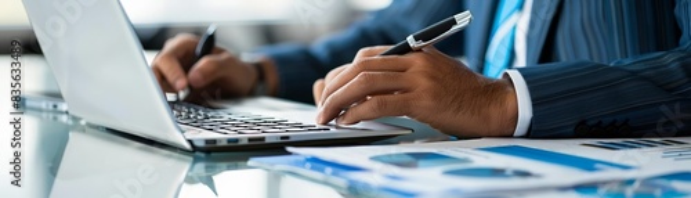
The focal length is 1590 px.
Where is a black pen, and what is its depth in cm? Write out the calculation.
Position in the image: (431, 35)
Edge pixels: (379, 54), (471, 15)
Span in pixels = sqrt((471 - 379)**2 + (54 - 15)**2) = 100 px
Real span ~ 7.8 cm
Depth = focal length * real span / span in pixels = 1590 * 7.8 / 100 = 124.0 cm
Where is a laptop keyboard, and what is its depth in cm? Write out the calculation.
Position in the image: (237, 121)
Edge pixels: (173, 114), (329, 129)
Span in pixels = sqrt((329 - 173)**2 + (129 - 114)**2) = 157 px
Real span ~ 12.8 cm
Depth = focal length * real span / span in pixels = 1590 * 12.8 / 157 = 129.6 cm
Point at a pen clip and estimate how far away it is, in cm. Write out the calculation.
Position in the image: (453, 29)
Edge pixels: (411, 47), (471, 17)
Span in pixels = sqrt((471 - 411)**2 + (47 - 17)**2) = 67 px
Real span ~ 5.3 cm
Depth = focal length * real span / span in pixels = 1590 * 5.3 / 67 = 125.8 cm
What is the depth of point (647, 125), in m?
1.258
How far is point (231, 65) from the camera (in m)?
1.641
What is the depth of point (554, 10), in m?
1.493
